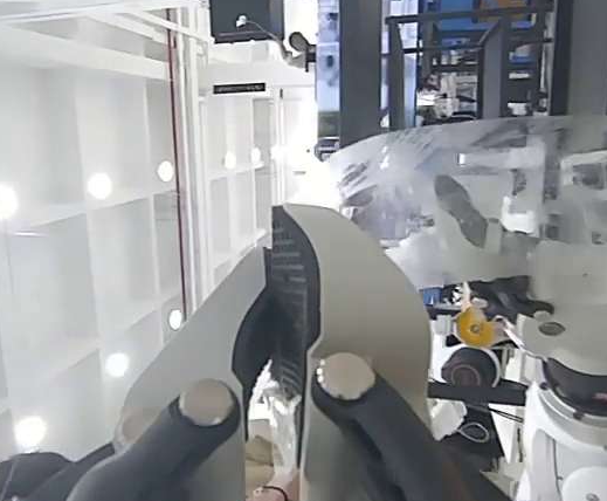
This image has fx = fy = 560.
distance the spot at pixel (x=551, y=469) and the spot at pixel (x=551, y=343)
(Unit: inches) 5.0 in
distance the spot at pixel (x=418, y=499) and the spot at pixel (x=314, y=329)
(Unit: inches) 1.5 in
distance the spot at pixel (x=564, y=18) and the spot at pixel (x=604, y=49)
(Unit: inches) 10.5 in
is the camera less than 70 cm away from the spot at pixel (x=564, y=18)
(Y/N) N
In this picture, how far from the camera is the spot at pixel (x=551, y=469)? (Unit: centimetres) 36.3 cm
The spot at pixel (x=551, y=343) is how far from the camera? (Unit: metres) 0.281 m
